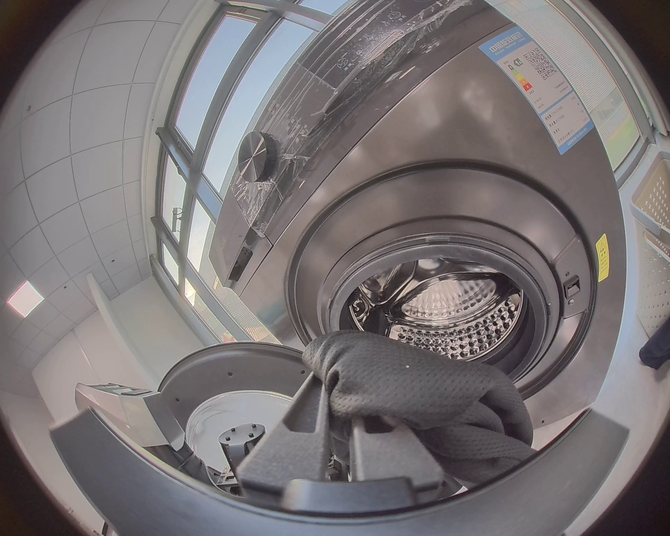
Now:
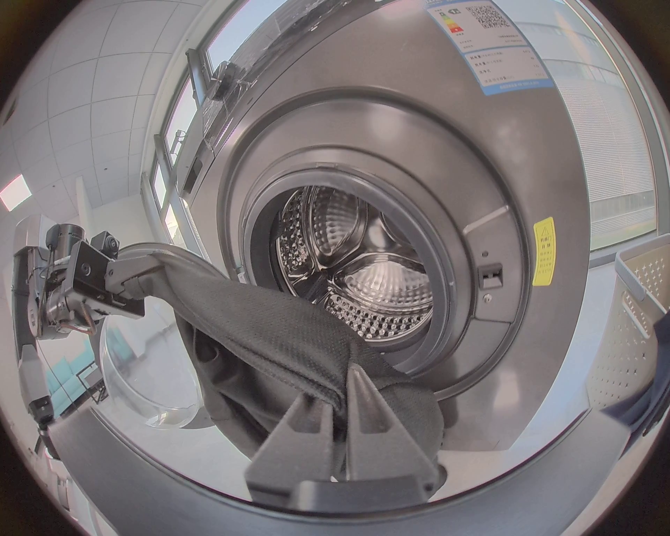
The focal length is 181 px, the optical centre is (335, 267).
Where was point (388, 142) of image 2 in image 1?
[489, 206]
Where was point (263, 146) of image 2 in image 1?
[341, 226]
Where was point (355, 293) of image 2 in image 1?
[419, 318]
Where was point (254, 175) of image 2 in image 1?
[333, 256]
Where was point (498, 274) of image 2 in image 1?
[576, 283]
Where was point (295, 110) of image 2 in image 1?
[381, 185]
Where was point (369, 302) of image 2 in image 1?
[437, 320]
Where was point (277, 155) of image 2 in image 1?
[364, 233]
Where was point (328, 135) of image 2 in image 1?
[427, 207]
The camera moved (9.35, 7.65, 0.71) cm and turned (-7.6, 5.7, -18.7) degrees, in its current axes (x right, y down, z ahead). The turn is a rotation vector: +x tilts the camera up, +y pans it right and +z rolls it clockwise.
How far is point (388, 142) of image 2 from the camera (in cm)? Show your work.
Match in image 1: (489, 206)
Lens distortion: too large to triangulate
Estimated depth ≈ 12.7 cm
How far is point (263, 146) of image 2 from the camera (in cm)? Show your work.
Match in image 1: (341, 226)
Lens distortion: too large to triangulate
Estimated depth ≈ 18.6 cm
